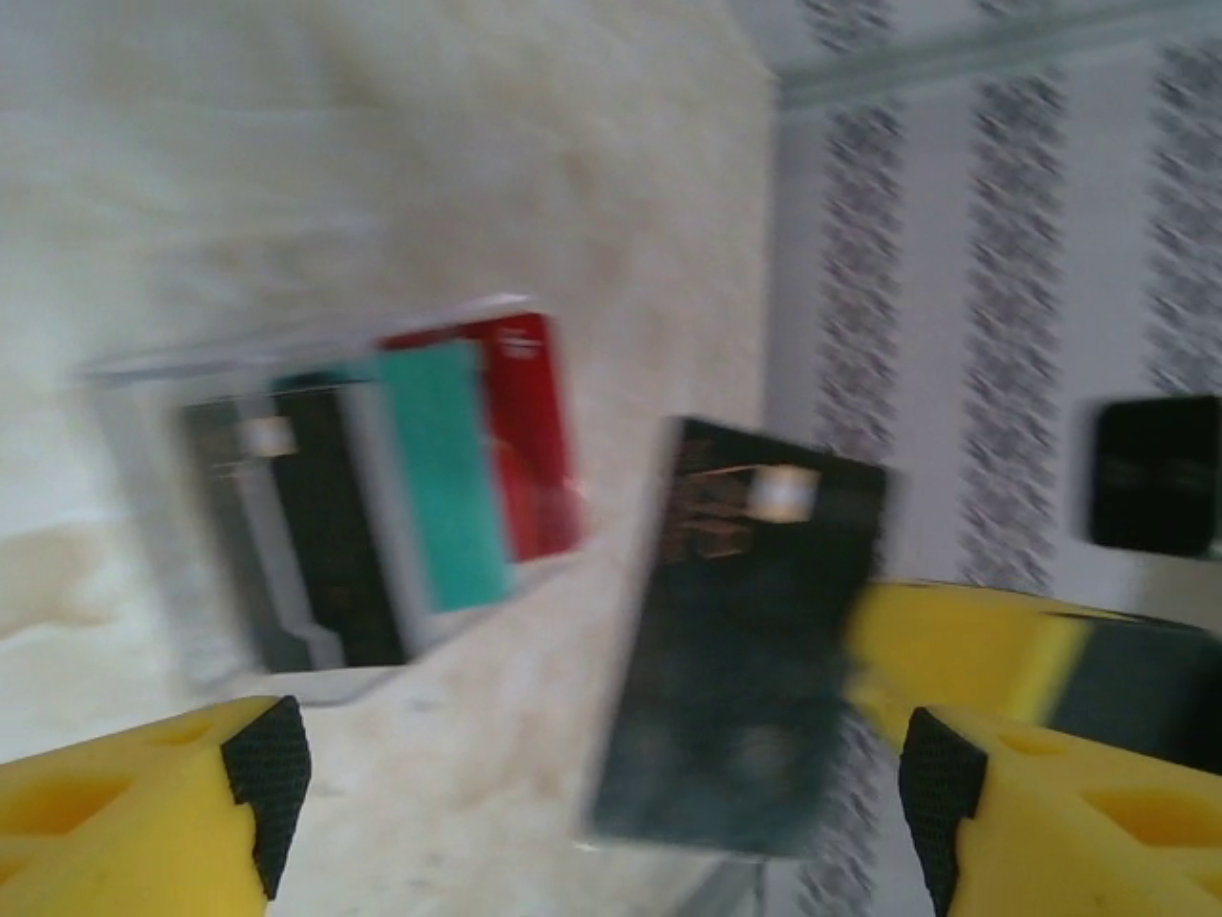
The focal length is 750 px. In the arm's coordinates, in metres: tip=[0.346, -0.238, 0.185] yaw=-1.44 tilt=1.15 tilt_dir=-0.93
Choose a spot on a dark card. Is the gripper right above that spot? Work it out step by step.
Dark card: at (737, 660)
Going straight down, the gripper lands: left of the picture
Offset right in the picture ≈ 0.063 m
Offset up in the picture ≈ -0.004 m
Picture right, in the arm's axes = (cos(yaw), sin(yaw)) = (cos(-1.44), sin(-1.44)) = (0.130, -0.991)
Picture up, in the arm's axes = (-sin(yaw), cos(yaw)) = (0.991, 0.130)
Move = offset right × picture right + offset up × picture up = 0.063 × (0.130, -0.991) + (-0.004) × (0.991, 0.130) = (0.004, -0.063) m
New position = tip + move = (0.346, -0.238) + (0.004, -0.063) = (0.350, -0.301) m
Length of the move = √(0.004² + (-0.063)²) = 0.063 m
Lined up (within 0.02 m)? 0.063 ≥ 0.02, so no
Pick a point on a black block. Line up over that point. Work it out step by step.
Black block: at (1158, 472)
Going straight down, the gripper lands: left of the picture
Offset right in the picture ≈ 0.152 m
Offset up in the picture ≈ 0.034 m
Picture right, in the arm's axes = (cos(yaw), sin(yaw)) = (cos(-1.44), sin(-1.44)) = (0.130, -0.991)
Picture up, in the arm's axes = (-sin(yaw), cos(yaw)) = (0.991, 0.130)
Move = offset right × picture right + offset up × picture up = 0.152 × (0.130, -0.991) + 0.034 × (0.991, 0.130) = (0.053, -0.146) m
New position = tip + move = (0.346, -0.238) + (0.053, -0.146) = (0.399, -0.384) m
Length of the move = √(0.053² + (-0.146)²) = 0.155 m
Lined up before the move (within 0.02 m)? 0.155 ≥ 0.02, so no
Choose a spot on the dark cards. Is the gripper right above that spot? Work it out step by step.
Dark cards: at (317, 545)
Going straight down, the gripper lands: left of the picture
Offset right in the picture ≈ 0.067 m
Offset up in the picture ≈ 0.011 m
Picture right, in the arm's axes = (cos(yaw), sin(yaw)) = (cos(-1.44), sin(-1.44)) = (0.130, -0.991)
Picture up, in the arm's axes = (-sin(yaw), cos(yaw)) = (0.991, 0.130)
Move = offset right × picture right + offset up × picture up = 0.067 × (0.130, -0.991) + 0.011 × (0.991, 0.130) = (0.020, -0.065) m
New position = tip + move = (0.346, -0.238) + (0.020, -0.065) = (0.366, -0.303) m
Length of the move = √(0.020² + (-0.065)²) = 0.068 m
Lined up (within 0.02 m)? 0.068 ≥ 0.02, so no
